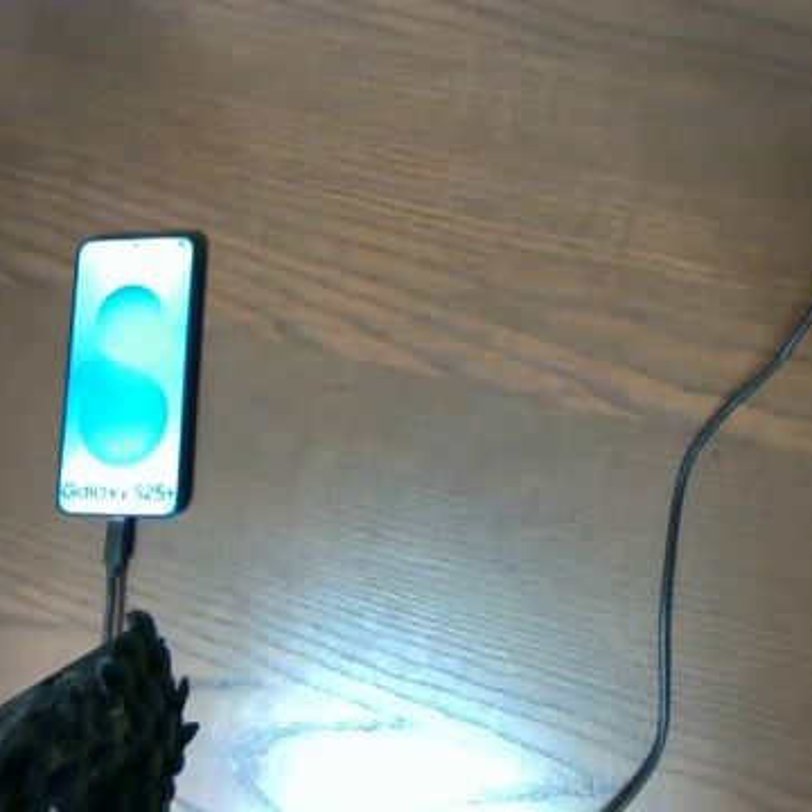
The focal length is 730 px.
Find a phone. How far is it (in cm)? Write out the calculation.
Location: (138, 305)
Opposite edges: (123, 514), (140, 235)
Apparent size = sqrt((140 - 123)^2 + (514 - 235)^2) = 280 px
Real size ≈ 15.7 cm
Distance from the camera = focal length * real size / apparent size = 730 * 15.7 / 280 = 40.9 cm
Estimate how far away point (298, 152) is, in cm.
41.7
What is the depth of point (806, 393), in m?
0.371
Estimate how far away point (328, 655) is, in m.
0.383
